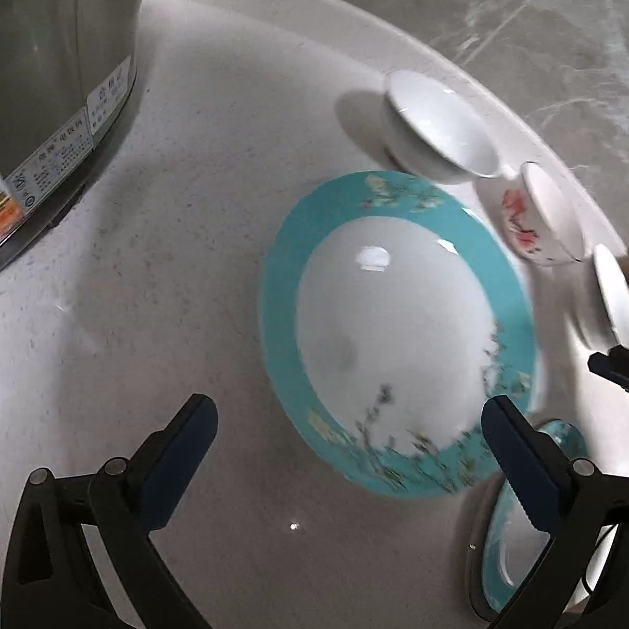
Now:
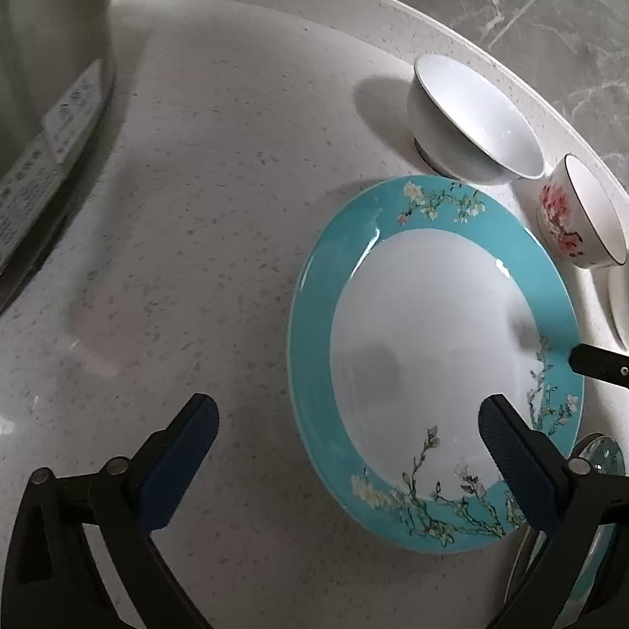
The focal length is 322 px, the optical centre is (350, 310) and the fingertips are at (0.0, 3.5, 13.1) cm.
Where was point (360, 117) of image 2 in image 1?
[339, 123]
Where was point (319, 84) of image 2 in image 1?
[306, 92]
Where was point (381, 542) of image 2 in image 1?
[338, 478]
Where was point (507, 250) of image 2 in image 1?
[464, 241]
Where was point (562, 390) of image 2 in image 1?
[515, 368]
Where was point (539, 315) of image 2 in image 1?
[494, 300]
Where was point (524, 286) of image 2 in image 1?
[480, 274]
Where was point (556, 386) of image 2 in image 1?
[510, 365]
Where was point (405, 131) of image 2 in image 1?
[378, 137]
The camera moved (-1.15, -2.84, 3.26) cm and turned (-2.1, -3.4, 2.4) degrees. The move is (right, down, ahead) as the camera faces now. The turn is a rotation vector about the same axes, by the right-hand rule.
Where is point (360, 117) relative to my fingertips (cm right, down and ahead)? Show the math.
In image 1: (339, 123)
Lens distortion: too large to triangulate
Estimated depth: about 22.6 cm
Right of the camera: about 0.8 cm
Down from the camera: about -15.4 cm
From the fingertips = (right, down, depth) - fingertips = (0.8, -15.4, 22.6) - (0.0, 3.5, 13.1) = (0.8, -18.9, 9.5) cm
Would closing now pinch that exact spot? no
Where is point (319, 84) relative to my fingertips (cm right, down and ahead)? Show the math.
In image 1: (306, 92)
Lens distortion: too large to triangulate
Estimated depth: about 22.2 cm
Right of the camera: about -2.6 cm
Down from the camera: about -19.0 cm
From the fingertips = (right, down, depth) - fingertips = (-2.6, -19.0, 22.2) - (0.0, 3.5, 13.1) = (-2.6, -22.5, 9.1) cm
Would closing now pinch that exact spot? no
